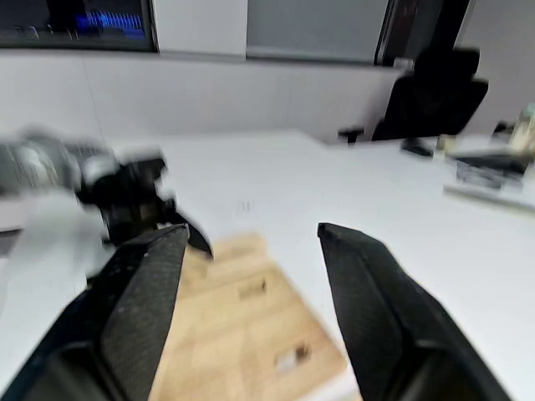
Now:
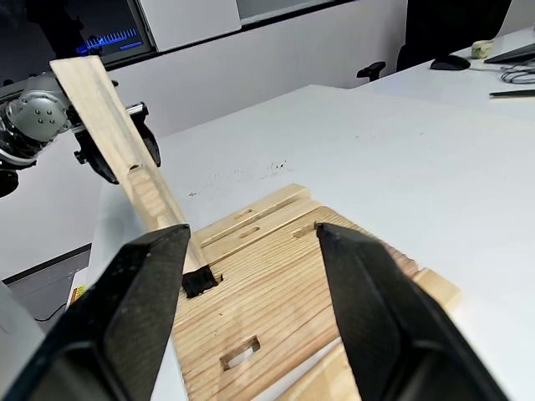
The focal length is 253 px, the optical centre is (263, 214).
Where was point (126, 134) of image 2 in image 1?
moved
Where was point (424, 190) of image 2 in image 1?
hidden
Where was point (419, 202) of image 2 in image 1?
hidden
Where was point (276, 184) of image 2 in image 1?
[237, 225]
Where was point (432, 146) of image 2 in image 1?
[387, 226]
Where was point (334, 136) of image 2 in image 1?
[305, 190]
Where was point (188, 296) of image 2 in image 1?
hidden
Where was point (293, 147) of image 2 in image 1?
[264, 190]
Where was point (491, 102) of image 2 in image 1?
[444, 196]
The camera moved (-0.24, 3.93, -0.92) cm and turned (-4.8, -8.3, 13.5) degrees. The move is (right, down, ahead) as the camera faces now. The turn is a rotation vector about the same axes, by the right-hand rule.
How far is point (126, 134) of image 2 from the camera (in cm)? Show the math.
Match in image 1: it moved, so can't triangulate
Depth ≈ 22.9 cm
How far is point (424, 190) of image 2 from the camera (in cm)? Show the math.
Match in image 1: hidden, so can't triangulate
Depth ≈ 35.4 cm
